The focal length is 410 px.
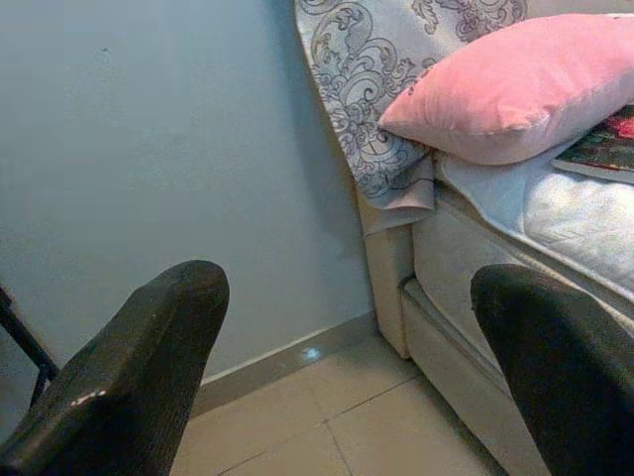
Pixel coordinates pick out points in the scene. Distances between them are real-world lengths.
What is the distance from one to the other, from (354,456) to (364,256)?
0.445 meters

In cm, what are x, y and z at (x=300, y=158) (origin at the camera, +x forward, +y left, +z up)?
(85.2, 4.0, 17.3)

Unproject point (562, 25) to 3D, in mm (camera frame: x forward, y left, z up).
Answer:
(558, -339, 300)

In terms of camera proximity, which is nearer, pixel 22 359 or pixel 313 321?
pixel 22 359

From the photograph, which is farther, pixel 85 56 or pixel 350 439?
pixel 350 439

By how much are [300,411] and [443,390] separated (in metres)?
0.341

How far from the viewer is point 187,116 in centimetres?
75.1

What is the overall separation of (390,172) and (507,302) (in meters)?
0.633

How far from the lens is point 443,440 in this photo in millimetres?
847

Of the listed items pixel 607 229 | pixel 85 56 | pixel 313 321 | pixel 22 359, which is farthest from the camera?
pixel 313 321

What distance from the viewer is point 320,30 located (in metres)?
0.667

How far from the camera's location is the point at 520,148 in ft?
1.555

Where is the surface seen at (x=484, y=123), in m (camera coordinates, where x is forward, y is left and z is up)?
(0.484, -0.200, 0.141)

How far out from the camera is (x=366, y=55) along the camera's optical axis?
2.222 feet

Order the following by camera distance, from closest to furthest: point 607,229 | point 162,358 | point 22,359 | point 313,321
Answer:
1. point 162,358
2. point 607,229
3. point 22,359
4. point 313,321

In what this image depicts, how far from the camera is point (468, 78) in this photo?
0.547m

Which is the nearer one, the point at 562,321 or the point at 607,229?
the point at 562,321

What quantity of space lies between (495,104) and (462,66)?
0.121 meters

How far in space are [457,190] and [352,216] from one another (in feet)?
1.152

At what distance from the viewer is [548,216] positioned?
497 mm

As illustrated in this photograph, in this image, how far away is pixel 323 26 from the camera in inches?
26.21

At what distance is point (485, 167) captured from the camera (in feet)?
1.861
